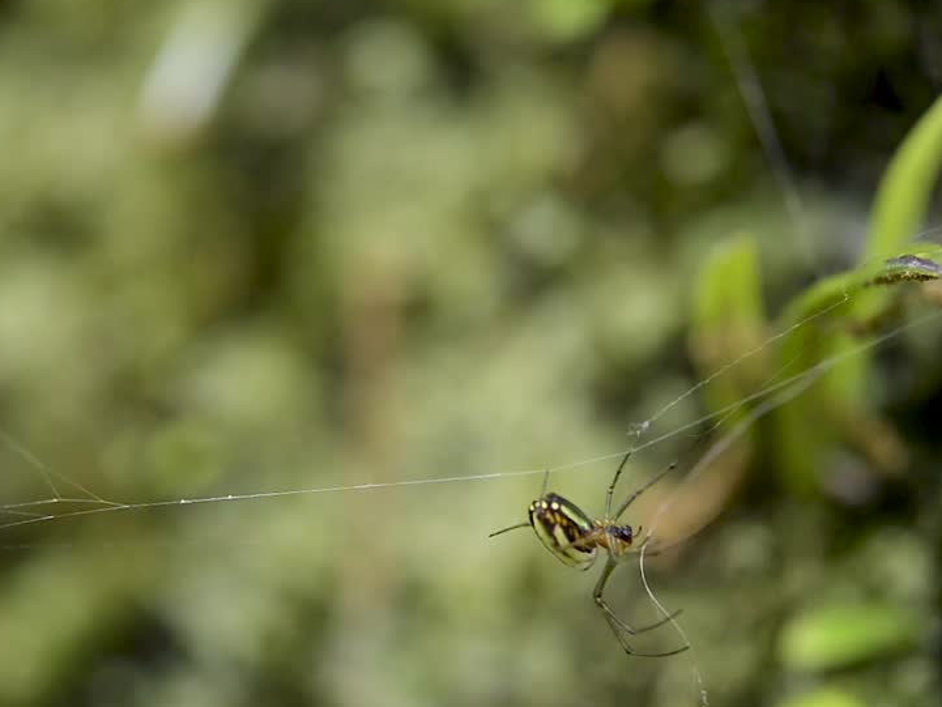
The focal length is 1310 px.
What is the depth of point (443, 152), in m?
0.101
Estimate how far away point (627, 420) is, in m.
0.090
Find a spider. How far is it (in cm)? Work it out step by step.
Position in the image: (587, 545)
Edge pixels: (545, 476), (661, 656)
Size in the image = sqrt((661 - 545)^2 + (656 - 476)^2) = 214 px
Actual size ≈ 1.1 cm
Distance from the camera = focal length * actual size / size in the image = 1310 * 1.1 / 214 = 6.7 cm
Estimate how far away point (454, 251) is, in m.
0.099
